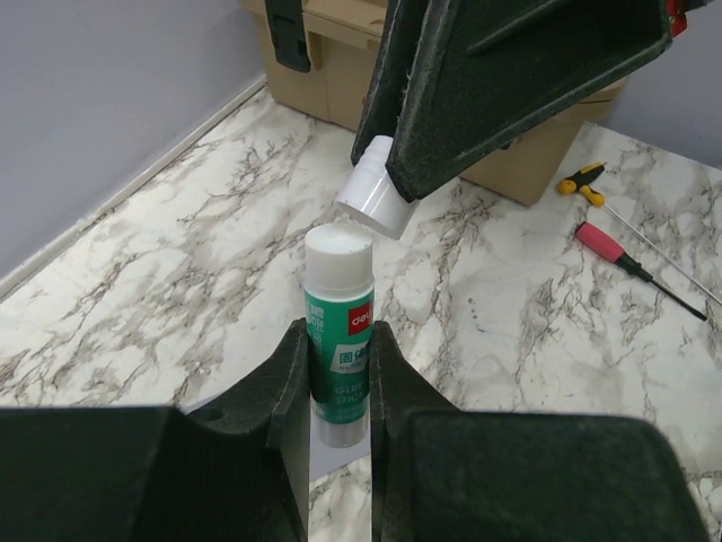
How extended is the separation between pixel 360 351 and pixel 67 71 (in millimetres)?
521

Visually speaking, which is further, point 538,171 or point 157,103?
point 157,103

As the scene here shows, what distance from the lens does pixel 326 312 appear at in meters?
0.117

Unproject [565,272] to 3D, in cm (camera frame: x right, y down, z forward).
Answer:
(23.2, -0.4, 50.8)

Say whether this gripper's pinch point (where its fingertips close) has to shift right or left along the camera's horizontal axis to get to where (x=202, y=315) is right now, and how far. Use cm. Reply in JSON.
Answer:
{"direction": "left", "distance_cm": 16.7}

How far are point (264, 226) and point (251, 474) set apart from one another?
50.7 cm

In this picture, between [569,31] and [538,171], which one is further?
[538,171]

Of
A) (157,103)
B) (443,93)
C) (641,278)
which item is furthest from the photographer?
(157,103)

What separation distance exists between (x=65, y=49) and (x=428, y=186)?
0.520 m

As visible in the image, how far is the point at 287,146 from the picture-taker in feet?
2.019

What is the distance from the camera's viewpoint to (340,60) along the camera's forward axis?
1.724ft

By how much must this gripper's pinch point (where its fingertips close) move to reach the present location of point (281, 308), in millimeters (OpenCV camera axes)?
(-83, 16, 329)

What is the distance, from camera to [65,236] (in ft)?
1.735

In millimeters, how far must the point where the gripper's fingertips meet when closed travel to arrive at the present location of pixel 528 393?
342

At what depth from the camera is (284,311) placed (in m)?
0.477

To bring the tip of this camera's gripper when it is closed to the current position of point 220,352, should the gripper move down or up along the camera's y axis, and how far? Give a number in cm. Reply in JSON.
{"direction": "down", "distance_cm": 5.9}

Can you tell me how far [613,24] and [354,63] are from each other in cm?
44.7

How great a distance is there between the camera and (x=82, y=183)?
53.2 centimetres

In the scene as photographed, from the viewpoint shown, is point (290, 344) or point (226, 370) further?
point (226, 370)

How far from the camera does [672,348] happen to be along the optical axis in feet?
1.504

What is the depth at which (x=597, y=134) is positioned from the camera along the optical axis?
2.087 ft

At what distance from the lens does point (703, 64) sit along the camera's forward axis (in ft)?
1.823

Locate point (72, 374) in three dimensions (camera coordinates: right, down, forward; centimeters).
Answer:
(-29.1, 9.7, 43.6)

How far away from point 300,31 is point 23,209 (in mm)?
369

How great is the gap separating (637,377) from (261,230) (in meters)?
0.441

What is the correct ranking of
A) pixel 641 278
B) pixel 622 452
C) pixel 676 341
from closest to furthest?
pixel 622 452
pixel 676 341
pixel 641 278

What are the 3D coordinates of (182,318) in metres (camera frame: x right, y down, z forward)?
(-0.195, 0.045, 0.470)
